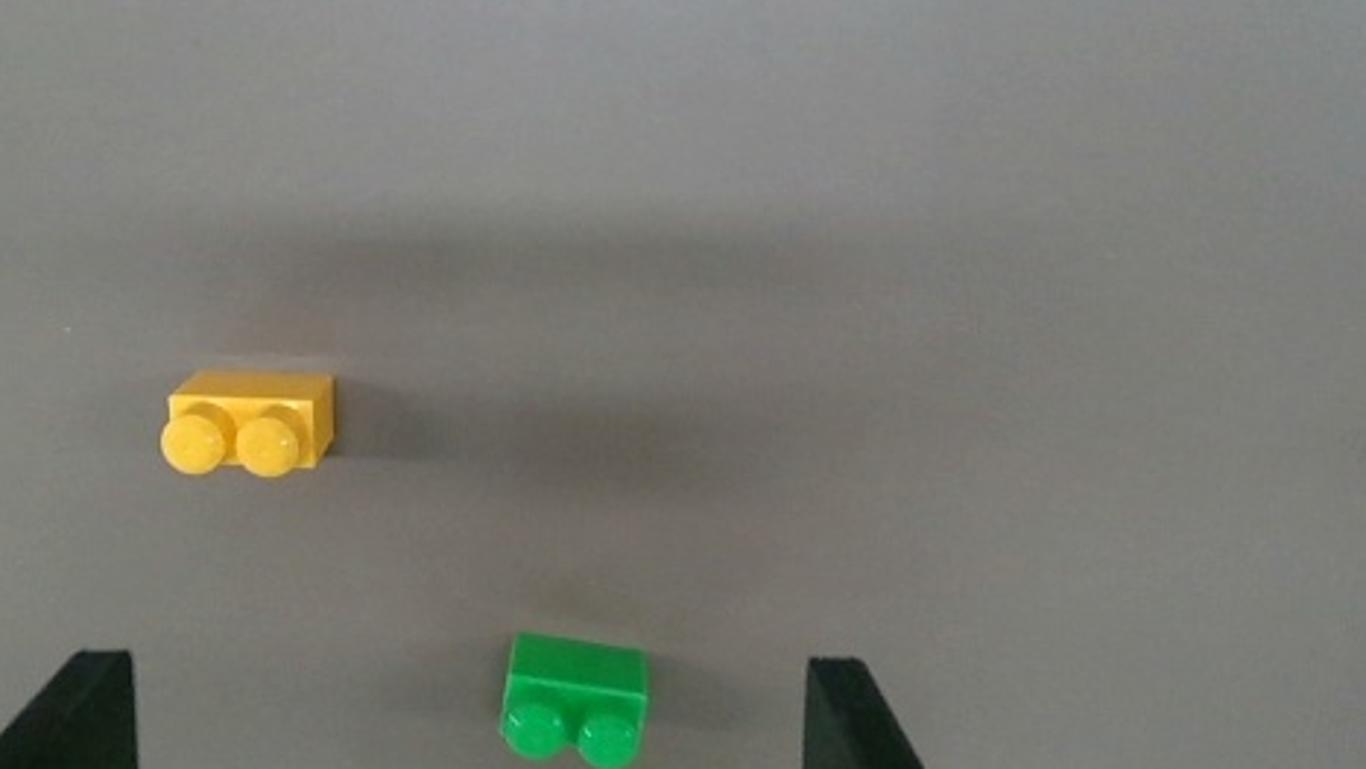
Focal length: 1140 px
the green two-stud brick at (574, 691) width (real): 6.2 centimetres
